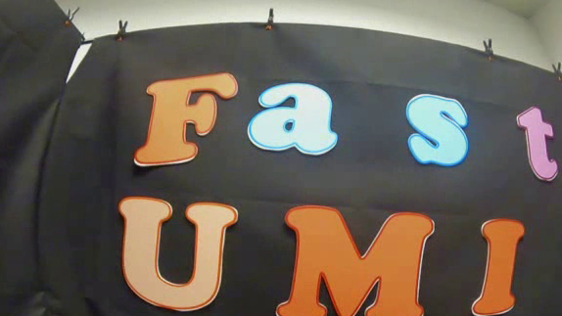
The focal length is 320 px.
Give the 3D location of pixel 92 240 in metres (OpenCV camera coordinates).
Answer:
(-0.524, 0.237, 0.722)

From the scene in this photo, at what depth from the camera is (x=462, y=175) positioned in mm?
694

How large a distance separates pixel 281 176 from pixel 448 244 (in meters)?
0.441

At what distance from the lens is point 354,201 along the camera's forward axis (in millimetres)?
687

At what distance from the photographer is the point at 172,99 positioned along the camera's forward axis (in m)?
0.832

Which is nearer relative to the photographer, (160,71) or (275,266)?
(275,266)

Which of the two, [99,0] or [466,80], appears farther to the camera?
[99,0]

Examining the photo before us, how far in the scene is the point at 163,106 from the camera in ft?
2.710

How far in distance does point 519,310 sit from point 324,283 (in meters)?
0.563

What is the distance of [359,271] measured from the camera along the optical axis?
62.6 cm

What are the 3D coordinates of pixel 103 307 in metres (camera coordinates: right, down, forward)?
(-0.488, 0.436, 0.651)

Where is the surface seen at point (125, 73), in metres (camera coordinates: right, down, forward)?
(-0.496, -0.324, 0.894)

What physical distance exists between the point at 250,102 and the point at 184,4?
1.277 m

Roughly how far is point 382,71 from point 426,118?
200 mm

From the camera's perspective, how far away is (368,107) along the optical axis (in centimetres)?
78.2

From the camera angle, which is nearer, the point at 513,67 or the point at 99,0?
the point at 513,67

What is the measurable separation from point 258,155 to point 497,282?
71.2cm

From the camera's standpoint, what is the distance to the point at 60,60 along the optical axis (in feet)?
2.957

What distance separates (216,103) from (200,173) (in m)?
0.224

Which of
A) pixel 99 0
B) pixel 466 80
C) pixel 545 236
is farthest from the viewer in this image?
pixel 99 0

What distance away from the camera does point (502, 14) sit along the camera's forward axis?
168.6 centimetres

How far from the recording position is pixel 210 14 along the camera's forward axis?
155.0 cm

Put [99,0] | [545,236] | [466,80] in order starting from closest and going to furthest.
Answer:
[545,236], [466,80], [99,0]
